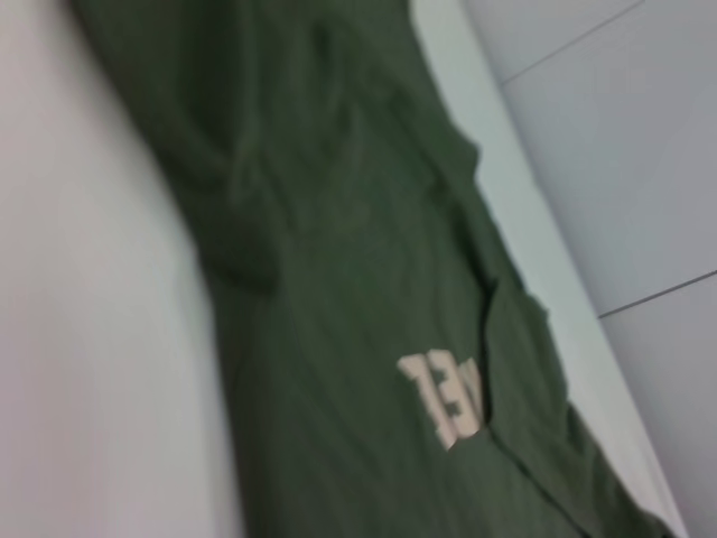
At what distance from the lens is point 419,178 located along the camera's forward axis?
521 millimetres

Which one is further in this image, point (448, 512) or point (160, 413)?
point (448, 512)

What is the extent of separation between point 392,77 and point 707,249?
22.32 inches

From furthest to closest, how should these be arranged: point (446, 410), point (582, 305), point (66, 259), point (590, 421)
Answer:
point (582, 305), point (590, 421), point (446, 410), point (66, 259)

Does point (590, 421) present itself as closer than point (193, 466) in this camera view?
No

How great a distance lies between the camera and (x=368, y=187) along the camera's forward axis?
1.417 ft

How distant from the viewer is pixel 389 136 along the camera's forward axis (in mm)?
508

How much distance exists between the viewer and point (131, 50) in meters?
0.271

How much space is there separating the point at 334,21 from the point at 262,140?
0.637ft

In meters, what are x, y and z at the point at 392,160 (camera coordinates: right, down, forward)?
(0.030, -0.082, 0.491)

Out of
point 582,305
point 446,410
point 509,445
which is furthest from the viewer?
point 582,305

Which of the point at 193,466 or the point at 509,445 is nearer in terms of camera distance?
the point at 193,466

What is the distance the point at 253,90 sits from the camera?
1.166 feet

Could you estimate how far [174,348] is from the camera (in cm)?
23.8

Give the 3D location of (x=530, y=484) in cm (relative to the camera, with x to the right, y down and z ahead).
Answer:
(11.6, 13.6, 44.5)

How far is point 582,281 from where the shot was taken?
3.176 ft

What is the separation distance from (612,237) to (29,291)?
887mm

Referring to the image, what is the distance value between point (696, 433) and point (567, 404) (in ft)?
1.436

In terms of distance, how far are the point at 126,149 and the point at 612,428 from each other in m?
0.618

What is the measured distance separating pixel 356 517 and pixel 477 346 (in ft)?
0.746

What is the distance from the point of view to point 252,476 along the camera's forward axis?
0.777 feet

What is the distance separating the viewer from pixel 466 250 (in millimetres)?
525

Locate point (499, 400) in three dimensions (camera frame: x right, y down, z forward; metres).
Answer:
(0.099, 0.085, 0.457)
